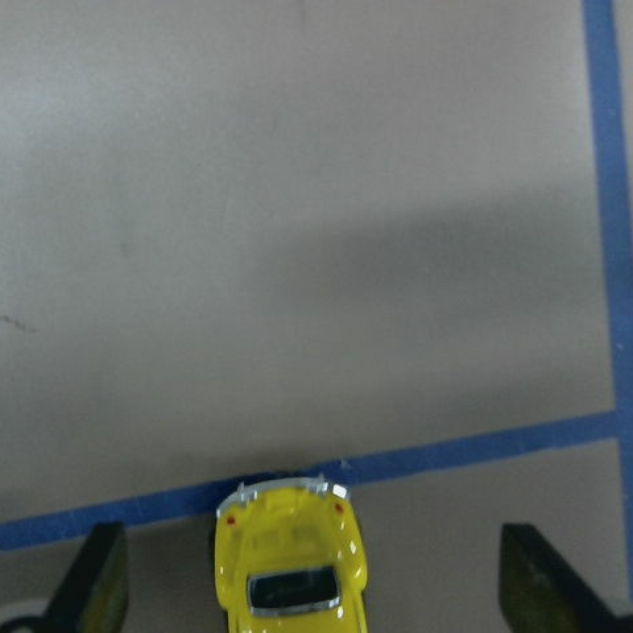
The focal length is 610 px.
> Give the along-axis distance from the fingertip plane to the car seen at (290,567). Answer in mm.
10 mm
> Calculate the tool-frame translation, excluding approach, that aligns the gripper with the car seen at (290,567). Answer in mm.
left by 4 mm; down by 14 mm
